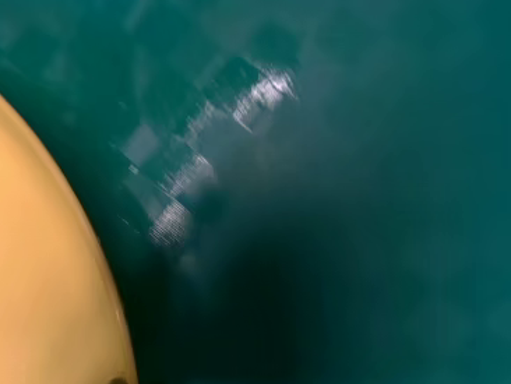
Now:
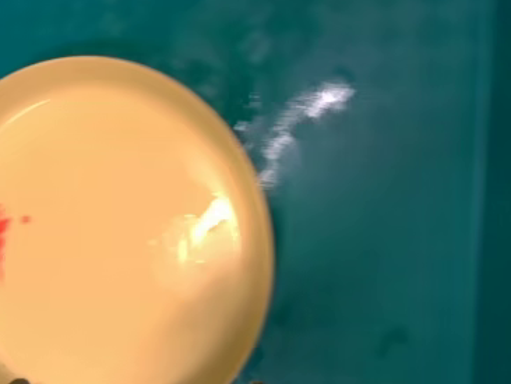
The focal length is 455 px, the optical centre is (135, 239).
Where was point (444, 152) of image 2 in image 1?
[463, 169]
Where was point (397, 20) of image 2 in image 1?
out of view
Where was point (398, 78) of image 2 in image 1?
[374, 42]
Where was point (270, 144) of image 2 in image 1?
[164, 167]
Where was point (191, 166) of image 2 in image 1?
[33, 213]
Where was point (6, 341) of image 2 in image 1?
out of view
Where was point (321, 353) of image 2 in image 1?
out of view
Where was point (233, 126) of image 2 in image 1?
[101, 138]
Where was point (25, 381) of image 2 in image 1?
on the gripper
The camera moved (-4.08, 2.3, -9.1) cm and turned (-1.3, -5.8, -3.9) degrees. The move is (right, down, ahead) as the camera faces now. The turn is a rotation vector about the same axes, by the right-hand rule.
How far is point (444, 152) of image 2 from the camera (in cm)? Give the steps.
Same point in image 1: (463, 169)
Lens distortion: small
With the camera's turn undone = (463, 169) rotated by (1.3, 5.8, 3.9) degrees = (545, 178)
Disparity in x = 545 - 444 = 101 px
Pixels from centre = 545 - 135 = 410 px
Depth = (focal length × move right - pixels from centre × move ahead) / disparity = (455 × (-4.08) - 410 × (-9.1)) / 101 = (-1856.4 - (-3731)) / 101 = 1874.6 / 101 = 18.6 cm
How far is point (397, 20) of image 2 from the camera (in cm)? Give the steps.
Same point in image 1: out of view, so can't triangulate
Depth by eye ≈ 19.0 cm
